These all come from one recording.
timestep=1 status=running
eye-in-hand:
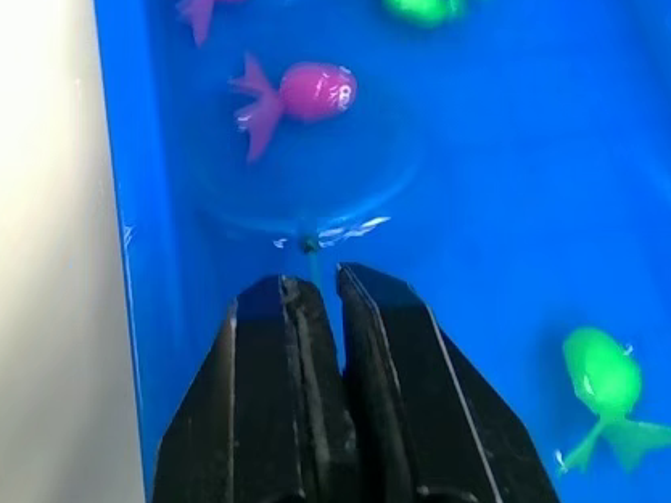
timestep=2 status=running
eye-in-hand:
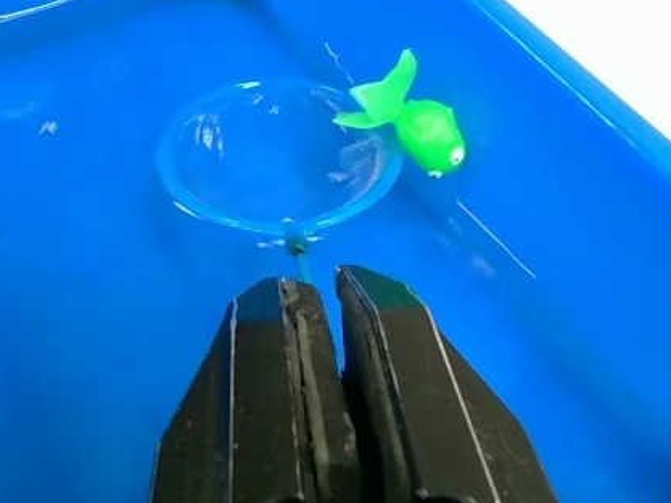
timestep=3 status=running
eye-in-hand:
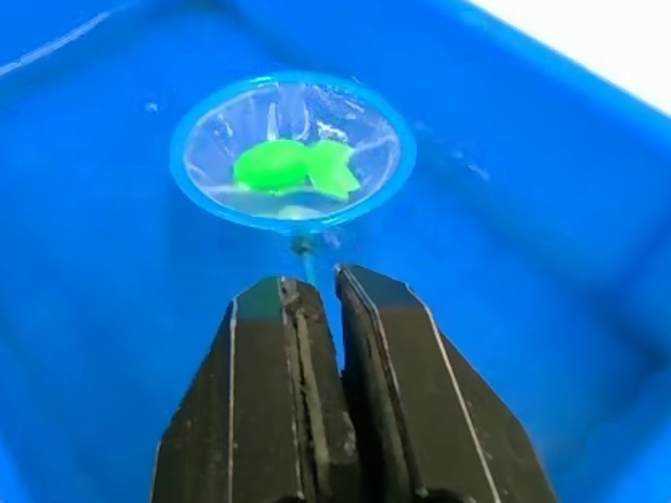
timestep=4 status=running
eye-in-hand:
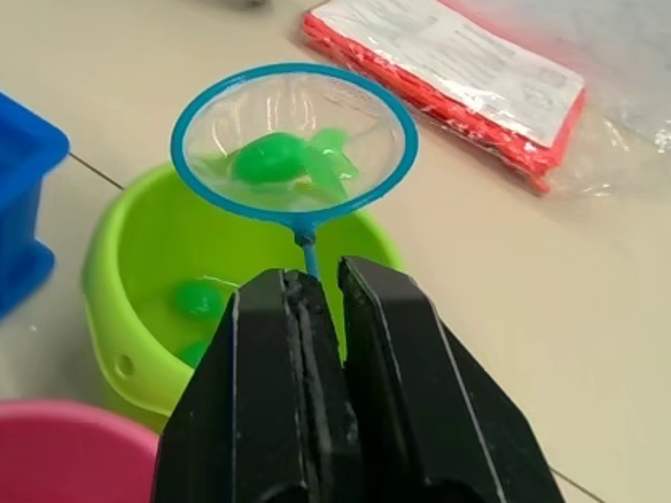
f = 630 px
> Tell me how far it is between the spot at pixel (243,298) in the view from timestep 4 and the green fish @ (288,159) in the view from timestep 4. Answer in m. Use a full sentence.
The spot at pixel (243,298) in the view from timestep 4 and the green fish @ (288,159) in the view from timestep 4 are 0.123 meters apart.
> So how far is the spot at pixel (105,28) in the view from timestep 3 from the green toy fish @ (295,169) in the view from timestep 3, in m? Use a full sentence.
The direct distance between the spot at pixel (105,28) in the view from timestep 3 and the green toy fish @ (295,169) in the view from timestep 3 works out to 0.151 meters.
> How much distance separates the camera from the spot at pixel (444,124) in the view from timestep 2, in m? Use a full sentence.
Along the camera's viewing axis, the spot at pixel (444,124) in the view from timestep 2 is 0.182 meters out.
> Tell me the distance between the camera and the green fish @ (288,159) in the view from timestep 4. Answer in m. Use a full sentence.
In camera coordinates, the green fish @ (288,159) in the view from timestep 4 has a depth of 0.194 meters.
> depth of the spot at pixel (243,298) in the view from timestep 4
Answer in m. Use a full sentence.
Judging by eye, the spot at pixel (243,298) in the view from timestep 4 is 0.076 meters from the camera.
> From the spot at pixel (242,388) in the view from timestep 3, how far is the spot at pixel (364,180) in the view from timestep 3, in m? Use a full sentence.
Measured in 3D, the distance from the spot at pixel (242,388) in the view from timestep 3 to the spot at pixel (364,180) in the view from timestep 3 is 0.136 meters.
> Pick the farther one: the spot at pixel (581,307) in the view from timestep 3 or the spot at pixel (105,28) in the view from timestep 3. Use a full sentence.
Of the pair the spot at pixel (581,307) in the view from timestep 3 and the spot at pixel (105,28) in the view from timestep 3, the one farther out is the spot at pixel (105,28) in the view from timestep 3.
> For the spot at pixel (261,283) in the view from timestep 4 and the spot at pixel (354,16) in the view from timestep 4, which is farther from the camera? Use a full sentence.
Given the spot at pixel (261,283) in the view from timestep 4 and the spot at pixel (354,16) in the view from timestep 4, the farther one from the lens is the spot at pixel (354,16) in the view from timestep 4.
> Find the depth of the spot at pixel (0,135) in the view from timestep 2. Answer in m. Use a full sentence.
From where the picture was taken, the spot at pixel (0,135) in the view from timestep 2 is about 0.196 meters away.
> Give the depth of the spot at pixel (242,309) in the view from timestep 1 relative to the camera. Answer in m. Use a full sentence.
Looking through the camera, the spot at pixel (242,309) in the view from timestep 1 is about 0.076 meters away.
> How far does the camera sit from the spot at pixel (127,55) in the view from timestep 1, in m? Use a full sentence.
Seen from the camera, the spot at pixel (127,55) in the view from timestep 1 lies at a depth of 0.123 meters.
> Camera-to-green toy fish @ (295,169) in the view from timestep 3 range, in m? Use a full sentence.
The camera's distance to the green toy fish @ (295,169) in the view from timestep 3 comes out to 0.196 meters.
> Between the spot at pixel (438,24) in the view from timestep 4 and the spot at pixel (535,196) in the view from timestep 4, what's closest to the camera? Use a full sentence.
Of the spot at pixel (438,24) in the view from timestep 4 and the spot at pixel (535,196) in the view from timestep 4, the shallower in depth is the spot at pixel (535,196) in the view from timestep 4.
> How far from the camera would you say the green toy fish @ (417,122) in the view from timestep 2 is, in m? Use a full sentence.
The distance from the camera to the green toy fish @ (417,122) in the view from timestep 2 is 0.183 meters.
